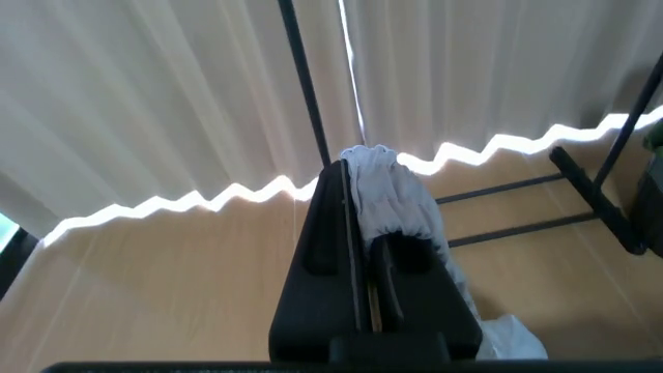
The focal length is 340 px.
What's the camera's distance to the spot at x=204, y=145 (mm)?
approximately 1126 millimetres
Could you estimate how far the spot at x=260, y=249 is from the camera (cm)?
approximately 110.9 centimetres
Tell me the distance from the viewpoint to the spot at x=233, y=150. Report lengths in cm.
approximately 112.2 centimetres
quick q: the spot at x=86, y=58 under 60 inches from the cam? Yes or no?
yes
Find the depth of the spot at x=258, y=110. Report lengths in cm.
approximately 101.2 centimetres
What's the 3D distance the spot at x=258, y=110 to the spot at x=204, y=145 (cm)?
approximately 24.8 centimetres
